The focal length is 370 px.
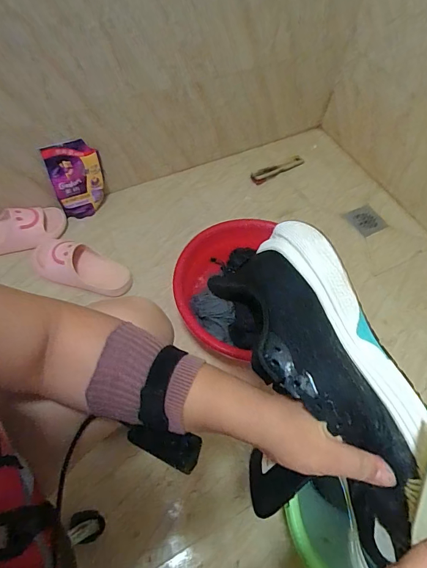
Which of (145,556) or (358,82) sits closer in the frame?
(145,556)

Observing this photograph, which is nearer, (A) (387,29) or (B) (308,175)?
(A) (387,29)

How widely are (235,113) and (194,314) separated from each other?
64.0cm

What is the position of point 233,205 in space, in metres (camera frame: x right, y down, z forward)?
(0.061, -0.239, 1.139)

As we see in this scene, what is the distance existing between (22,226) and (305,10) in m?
0.921

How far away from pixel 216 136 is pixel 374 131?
0.489 meters

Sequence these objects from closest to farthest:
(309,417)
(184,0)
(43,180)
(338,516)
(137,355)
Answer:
(309,417) → (137,355) → (338,516) → (184,0) → (43,180)

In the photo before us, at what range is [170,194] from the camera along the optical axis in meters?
1.114

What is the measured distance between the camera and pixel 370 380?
31.6cm

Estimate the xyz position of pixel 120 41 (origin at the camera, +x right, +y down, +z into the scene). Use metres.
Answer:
(-0.203, -0.533, 0.819)

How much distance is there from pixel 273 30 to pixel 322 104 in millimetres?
330

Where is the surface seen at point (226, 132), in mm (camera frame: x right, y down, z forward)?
(38, -462, 1136)

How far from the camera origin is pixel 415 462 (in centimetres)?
28.3

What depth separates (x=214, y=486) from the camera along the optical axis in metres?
0.728

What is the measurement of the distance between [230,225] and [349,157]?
61.5cm

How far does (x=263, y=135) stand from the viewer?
1242mm

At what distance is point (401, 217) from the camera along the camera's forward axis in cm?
113.3

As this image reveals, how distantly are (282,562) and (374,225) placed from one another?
0.879m

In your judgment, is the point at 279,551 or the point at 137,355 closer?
the point at 137,355

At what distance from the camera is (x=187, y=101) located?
99.2cm

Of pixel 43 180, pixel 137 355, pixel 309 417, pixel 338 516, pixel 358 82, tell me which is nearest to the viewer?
pixel 309 417

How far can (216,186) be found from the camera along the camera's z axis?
116.1 cm

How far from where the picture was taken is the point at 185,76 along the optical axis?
0.930m
